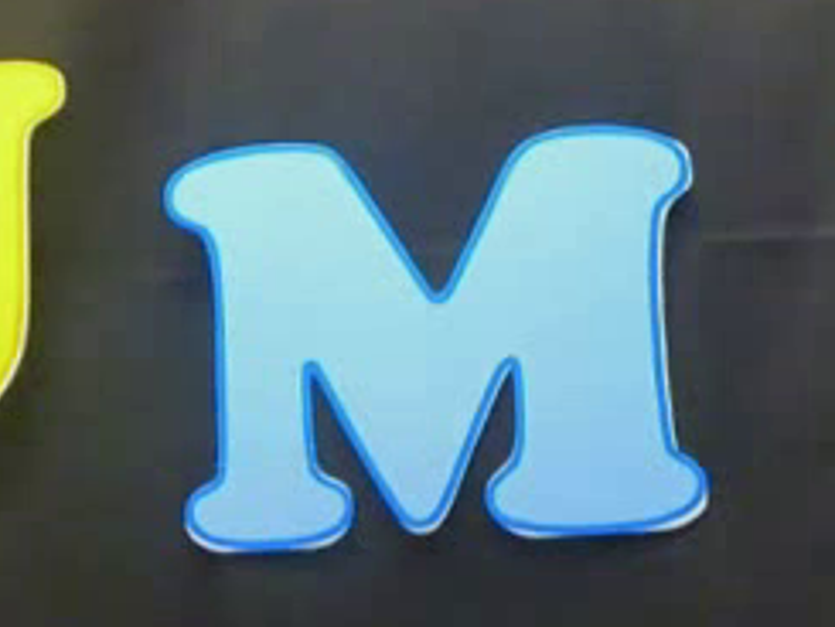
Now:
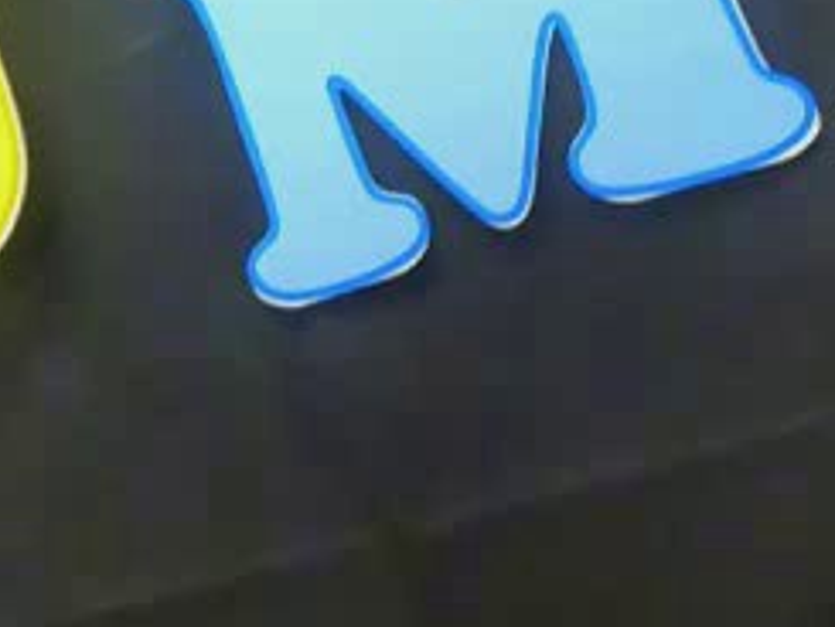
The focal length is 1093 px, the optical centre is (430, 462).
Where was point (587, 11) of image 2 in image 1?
[540, 364]
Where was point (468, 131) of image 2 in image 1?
[409, 443]
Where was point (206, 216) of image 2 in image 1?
[164, 445]
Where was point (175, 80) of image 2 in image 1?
[175, 318]
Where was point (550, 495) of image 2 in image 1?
out of view
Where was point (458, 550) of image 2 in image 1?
out of view
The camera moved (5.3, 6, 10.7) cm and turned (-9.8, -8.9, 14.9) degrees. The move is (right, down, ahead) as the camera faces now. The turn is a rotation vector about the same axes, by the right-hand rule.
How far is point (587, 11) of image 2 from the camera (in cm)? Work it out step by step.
Same point in image 1: (540, 364)
Lens distortion: too large to triangulate
Depth ~ 55.3 cm
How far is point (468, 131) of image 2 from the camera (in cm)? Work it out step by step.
Same point in image 1: (409, 443)
Lens distortion: too large to triangulate
Depth ~ 58.4 cm
